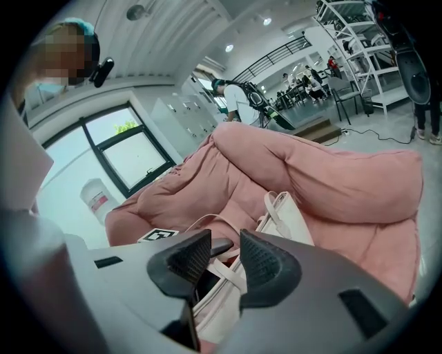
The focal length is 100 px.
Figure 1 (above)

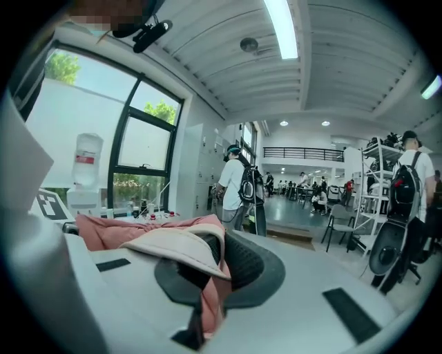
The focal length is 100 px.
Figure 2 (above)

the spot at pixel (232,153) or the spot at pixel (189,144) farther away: The spot at pixel (189,144).
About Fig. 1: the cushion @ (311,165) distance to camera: 250 millimeters.
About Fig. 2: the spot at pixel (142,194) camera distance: 1516 millimeters.
